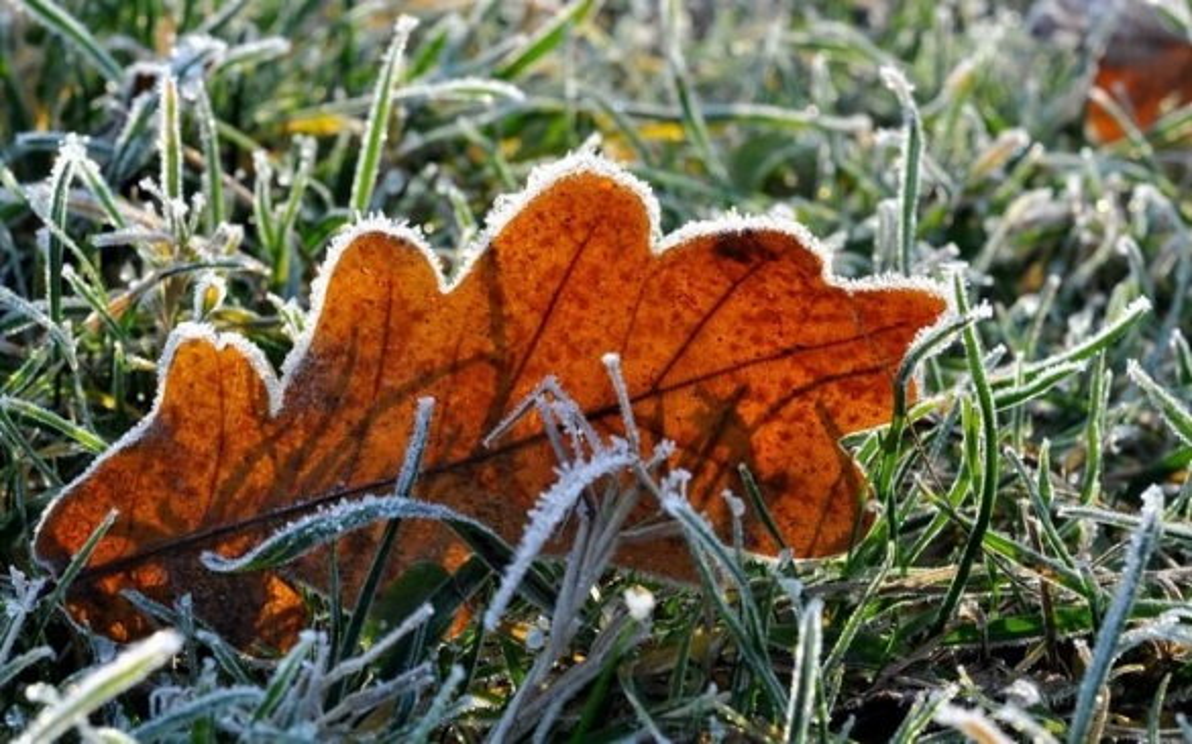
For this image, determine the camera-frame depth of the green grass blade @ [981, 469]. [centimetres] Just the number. 25.6
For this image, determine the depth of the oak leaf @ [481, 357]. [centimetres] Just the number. 24.6
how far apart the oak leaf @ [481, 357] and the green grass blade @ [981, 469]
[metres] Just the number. 0.055
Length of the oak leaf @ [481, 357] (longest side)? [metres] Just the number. 0.095
